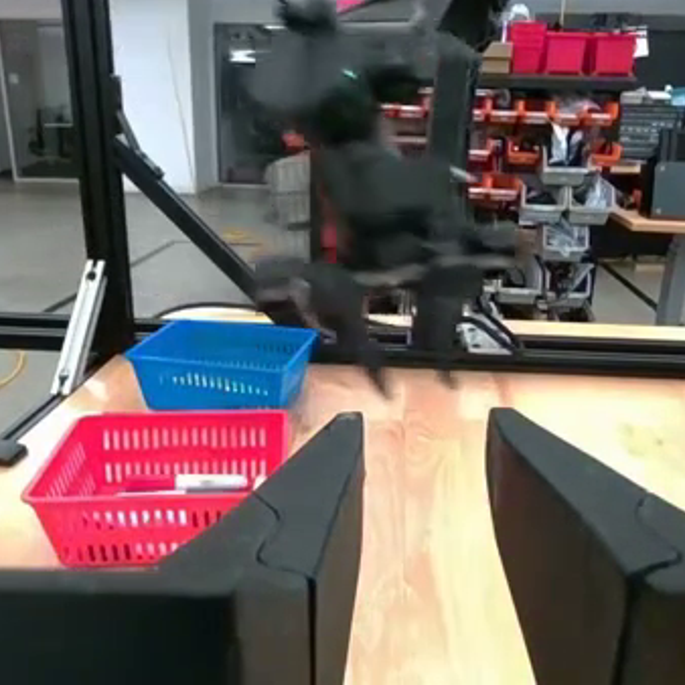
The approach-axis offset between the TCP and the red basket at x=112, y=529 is 0.22 metres.
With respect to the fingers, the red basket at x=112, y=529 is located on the left.
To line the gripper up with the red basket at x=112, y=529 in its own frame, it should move 0.15 metres to the left and 0.19 metres down.
